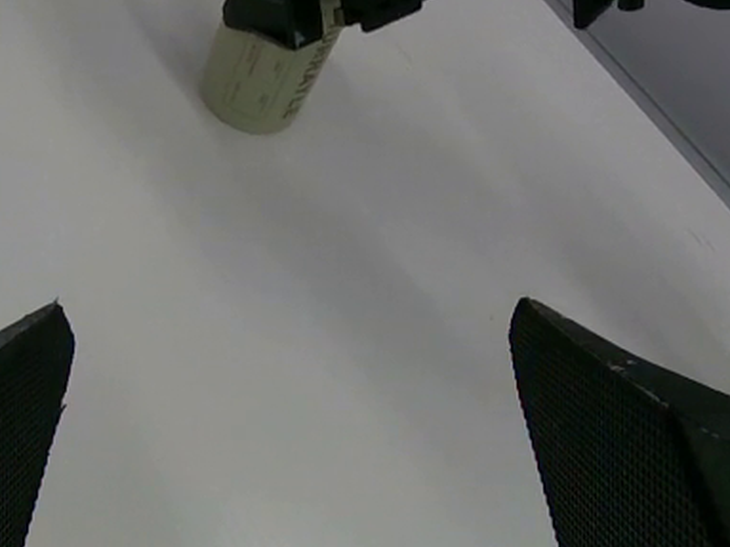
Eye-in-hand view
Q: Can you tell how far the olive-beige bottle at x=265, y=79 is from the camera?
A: 43.9 centimetres
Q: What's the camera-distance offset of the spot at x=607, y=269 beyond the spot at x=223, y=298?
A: 15.2 centimetres
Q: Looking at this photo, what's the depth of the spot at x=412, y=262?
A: 48.8 centimetres
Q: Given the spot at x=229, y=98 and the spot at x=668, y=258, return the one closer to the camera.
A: the spot at x=229, y=98
